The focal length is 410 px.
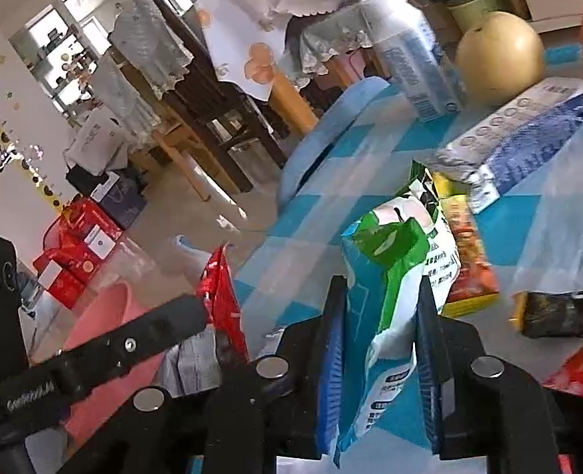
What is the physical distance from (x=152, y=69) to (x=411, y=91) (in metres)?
1.31

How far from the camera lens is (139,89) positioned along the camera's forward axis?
1.56 metres

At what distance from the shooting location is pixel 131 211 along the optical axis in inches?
122.48

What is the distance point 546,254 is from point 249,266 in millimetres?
277

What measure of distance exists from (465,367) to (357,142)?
384 mm

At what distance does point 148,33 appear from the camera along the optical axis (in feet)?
4.06

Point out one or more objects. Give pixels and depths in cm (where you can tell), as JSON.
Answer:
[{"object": "silver-blue pack", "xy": [516, 145], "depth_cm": 22.8}, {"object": "pink bin", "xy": [108, 325]}, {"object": "yellow wrapper", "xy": [467, 258]}]

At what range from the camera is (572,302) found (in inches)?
5.96

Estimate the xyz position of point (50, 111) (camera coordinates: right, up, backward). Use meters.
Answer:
(-2.106, 0.940, -2.909)

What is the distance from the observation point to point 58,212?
2989 millimetres

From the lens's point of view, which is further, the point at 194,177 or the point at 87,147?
the point at 87,147

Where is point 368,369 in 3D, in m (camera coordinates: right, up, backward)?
(0.020, -0.038, -0.111)

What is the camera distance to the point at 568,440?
0.196 feet

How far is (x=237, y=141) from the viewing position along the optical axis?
5.463 ft

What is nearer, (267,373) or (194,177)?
(267,373)

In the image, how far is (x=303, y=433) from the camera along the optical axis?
74 millimetres

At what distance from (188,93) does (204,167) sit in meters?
0.82

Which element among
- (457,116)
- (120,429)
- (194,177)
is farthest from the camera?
(194,177)
